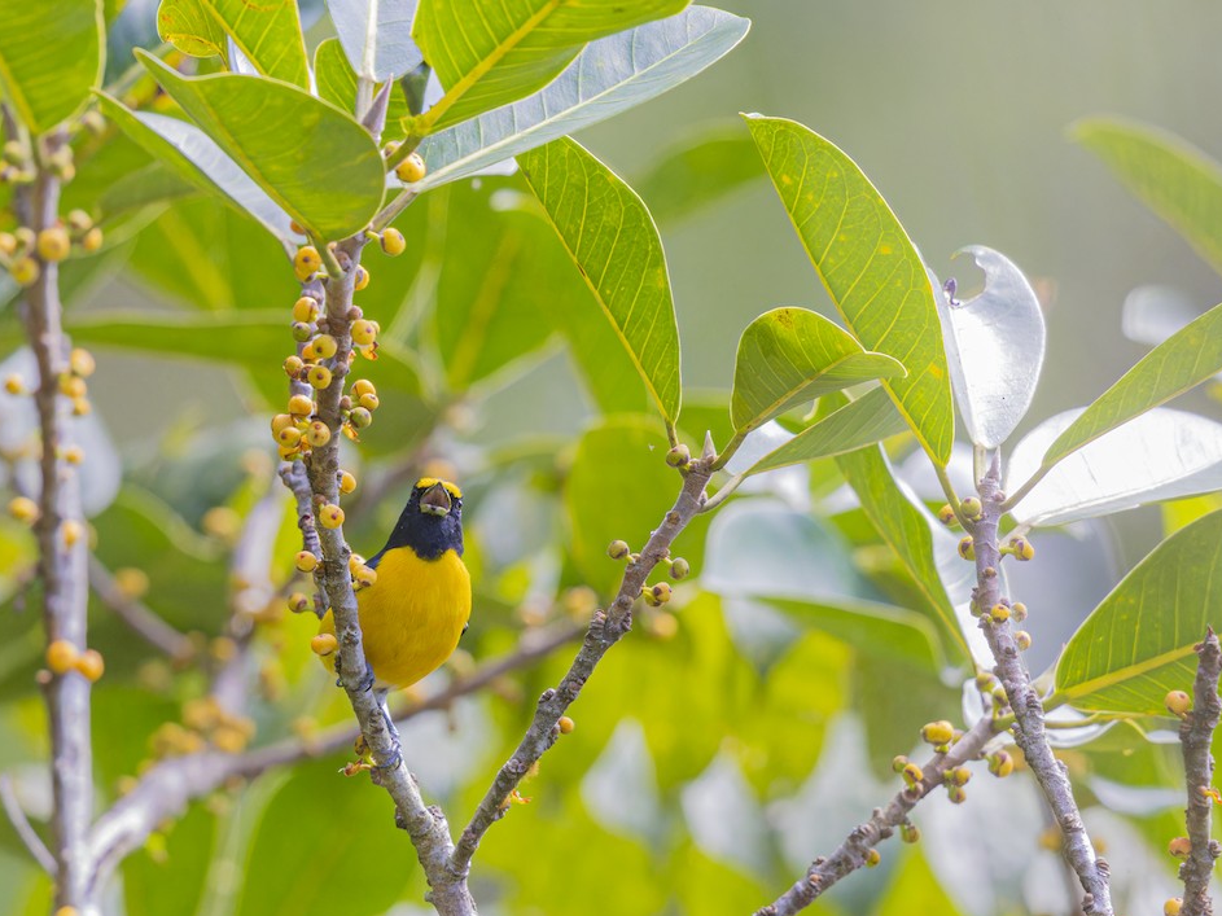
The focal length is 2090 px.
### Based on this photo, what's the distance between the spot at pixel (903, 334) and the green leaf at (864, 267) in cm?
Close to 2.6 cm.

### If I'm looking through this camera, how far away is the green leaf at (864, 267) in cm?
66.4 cm from the camera.

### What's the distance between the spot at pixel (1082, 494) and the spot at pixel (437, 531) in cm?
23.8 cm or so.

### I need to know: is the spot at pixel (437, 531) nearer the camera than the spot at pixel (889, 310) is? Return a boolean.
False

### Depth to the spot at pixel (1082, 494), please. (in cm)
Close to 70.6 cm.

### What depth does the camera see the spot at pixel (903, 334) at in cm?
Maybe 67.2 cm.

